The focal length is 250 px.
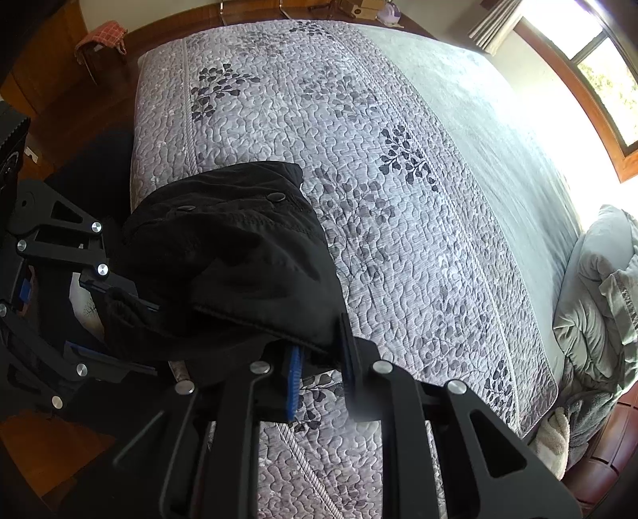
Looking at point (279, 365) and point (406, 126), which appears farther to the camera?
point (406, 126)

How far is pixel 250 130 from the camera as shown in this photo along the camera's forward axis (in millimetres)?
409

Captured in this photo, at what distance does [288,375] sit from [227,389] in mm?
21

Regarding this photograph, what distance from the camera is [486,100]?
0.685m

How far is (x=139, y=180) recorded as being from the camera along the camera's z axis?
34.6cm

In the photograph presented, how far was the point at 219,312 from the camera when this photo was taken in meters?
0.086

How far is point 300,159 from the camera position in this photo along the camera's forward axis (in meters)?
0.421

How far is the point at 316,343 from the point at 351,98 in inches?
22.90

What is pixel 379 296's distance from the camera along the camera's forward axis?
38.4 centimetres

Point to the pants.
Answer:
(239, 256)

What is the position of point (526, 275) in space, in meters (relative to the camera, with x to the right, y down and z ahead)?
(0.565, 0.045, 0.491)

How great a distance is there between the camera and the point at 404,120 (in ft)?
1.694

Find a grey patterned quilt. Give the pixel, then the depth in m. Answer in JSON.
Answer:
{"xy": [359, 140], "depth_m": 0.461}

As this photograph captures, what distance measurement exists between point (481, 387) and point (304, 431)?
37.4 cm

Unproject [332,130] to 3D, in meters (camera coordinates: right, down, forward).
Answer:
(0.023, -0.263, 0.451)

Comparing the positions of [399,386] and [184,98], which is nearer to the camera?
[399,386]

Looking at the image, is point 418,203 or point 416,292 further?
point 418,203

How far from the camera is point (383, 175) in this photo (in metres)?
0.452

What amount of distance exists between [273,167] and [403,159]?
287 millimetres
